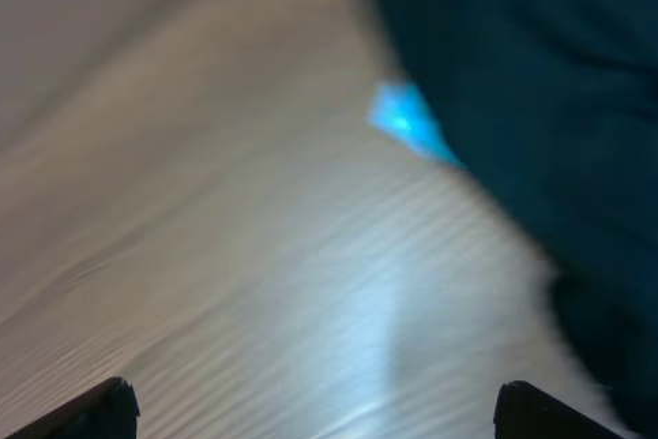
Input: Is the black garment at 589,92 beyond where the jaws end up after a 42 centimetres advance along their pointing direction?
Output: no
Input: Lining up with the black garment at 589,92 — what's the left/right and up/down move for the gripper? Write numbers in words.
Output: sixteen centimetres right, four centimetres up
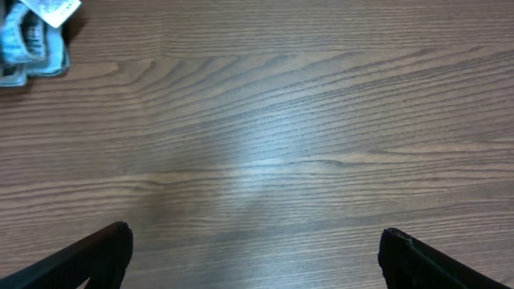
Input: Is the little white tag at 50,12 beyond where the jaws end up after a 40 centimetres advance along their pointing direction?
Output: no
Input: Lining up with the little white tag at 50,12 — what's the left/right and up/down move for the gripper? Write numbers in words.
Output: nineteen centimetres left, eight centimetres up
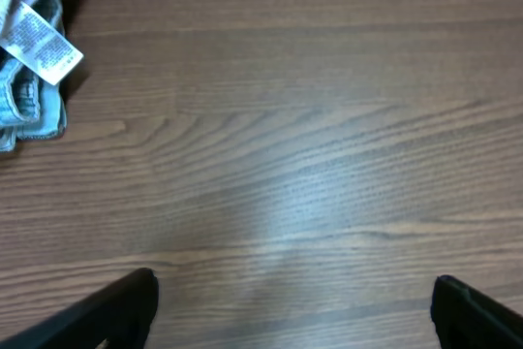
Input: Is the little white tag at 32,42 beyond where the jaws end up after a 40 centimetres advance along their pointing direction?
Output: no
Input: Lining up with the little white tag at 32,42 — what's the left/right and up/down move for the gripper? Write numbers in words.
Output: twenty centimetres left, six centimetres up
